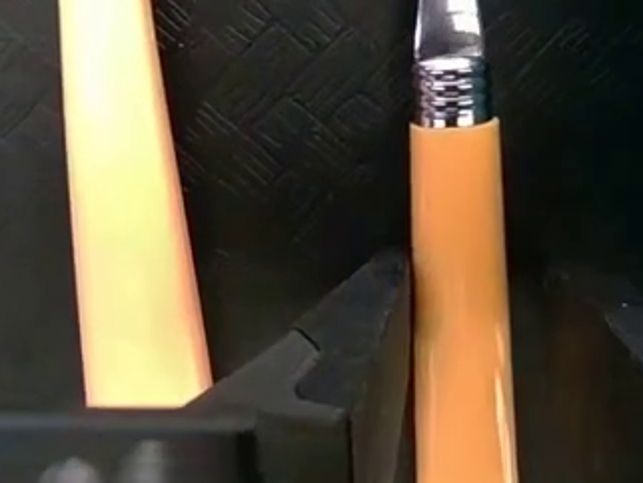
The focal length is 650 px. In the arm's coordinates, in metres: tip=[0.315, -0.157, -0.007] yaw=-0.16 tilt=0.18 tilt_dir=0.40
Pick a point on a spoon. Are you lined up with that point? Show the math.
Spoon: at (458, 260)
Spot straight below the gripper: (481, 277)
Gap right in the image ≈ -0.007 m
Gap up in the image ≈ 0.011 m
Image right, in the arm's axes = (cos(yaw), sin(yaw)) = (cos(-0.16), sin(-0.16)) = (0.987, -0.159)
Image up, in the arm's axes = (-sin(yaw), cos(yaw)) = (0.159, 0.987)
Move = gap right * image right + gap up * image up = -0.007 * (0.987, -0.159) + 0.011 * (0.159, 0.987) = (-0.005, 0.012) m
Target = tip + move = (0.315, -0.157) + (-0.005, 0.012) = (0.310, -0.145) m
Length of the move = sqrt((-0.005)^2 + 0.012^2) = 0.013 m
Lined up (within 0.02 m)? 0.013 < 0.02, so yes
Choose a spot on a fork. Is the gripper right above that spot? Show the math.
Fork: at (120, 200)
Spot straight below the gripper: (481, 277)
Gap right in the image ≈ -0.053 m
Gap up in the image ≈ 0.020 m
Image right, in the arm's axes = (cos(yaw), sin(yaw)) = (cos(-0.16), sin(-0.16)) = (0.987, -0.159)
Image up, in the arm's axes = (-sin(yaw), cos(yaw)) = (0.159, 0.987)
Move = gap right * image right + gap up * image up = -0.053 * (0.987, -0.159) + 0.020 * (0.159, 0.987) = (-0.049, 0.028) m
Target = tip + move = (0.315, -0.157) + (-0.049, 0.028) = (0.266, -0.129) m
Length of the move = sqrt((-0.049)^2 + 0.028^2) = 0.056 m
Lined up (within 0.02 m)? 0.056 >= 0.02, so no
